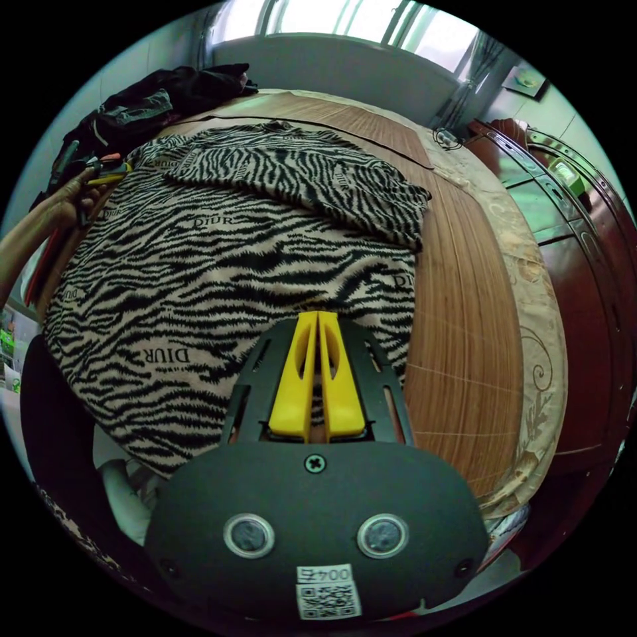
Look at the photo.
striped t-shirt pixel	<219, 265>
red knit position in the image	No red knit in this image.
